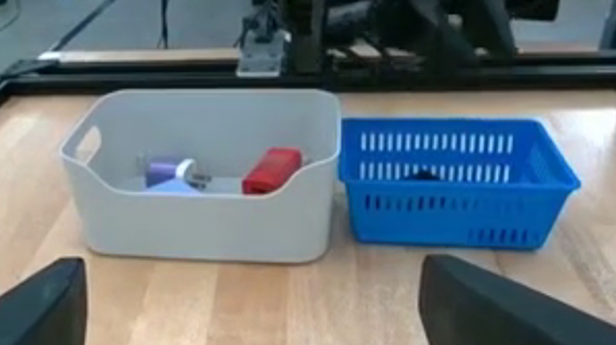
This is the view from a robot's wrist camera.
**Question:** The spot at pixel (586, 333) vs the spot at pixel (524, 139): is the first one farther from the camera?
**Answer:** No.

**Question:** does the spot at pixel (94, 248) sit further than 30 centimetres away from the lens
**Answer:** Yes.

**Question:** Kindly provide the distance between the spot at pixel (524, 139) and the spot at pixel (306, 102). I need it in centimeters.
**Answer:** About 17.0 centimetres apart.

